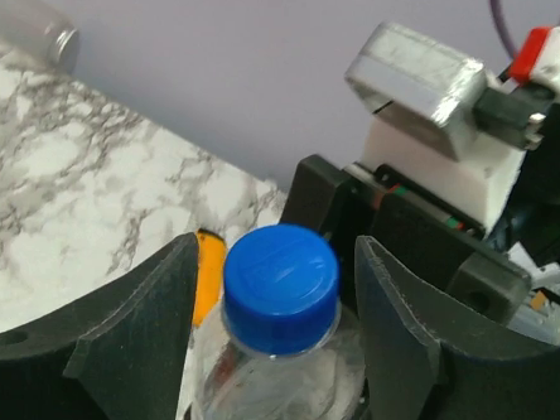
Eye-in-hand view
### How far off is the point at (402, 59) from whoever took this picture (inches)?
6.0 in

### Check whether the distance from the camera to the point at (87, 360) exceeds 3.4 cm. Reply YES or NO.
YES

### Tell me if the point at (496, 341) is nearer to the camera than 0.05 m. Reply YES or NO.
NO

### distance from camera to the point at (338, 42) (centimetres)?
61.5 cm

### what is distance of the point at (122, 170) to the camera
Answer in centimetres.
62.4 cm

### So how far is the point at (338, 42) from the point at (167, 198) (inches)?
11.6 in

